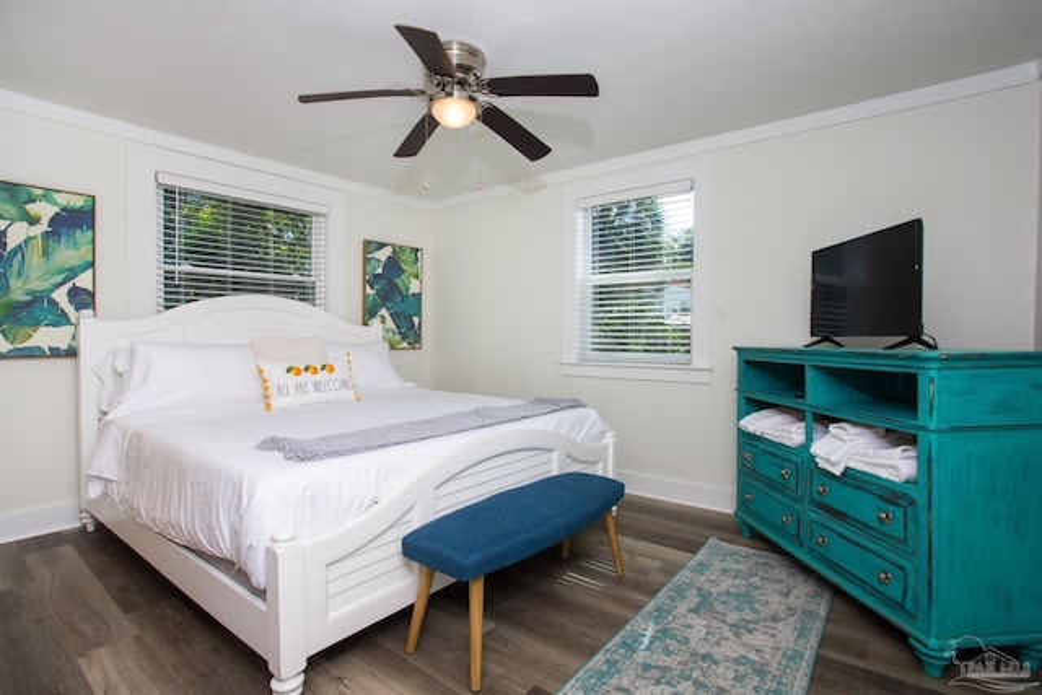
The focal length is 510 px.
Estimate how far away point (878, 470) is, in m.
1.739
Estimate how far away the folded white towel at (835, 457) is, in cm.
201.4
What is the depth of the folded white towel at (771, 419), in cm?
257.2
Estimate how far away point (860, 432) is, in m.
1.997
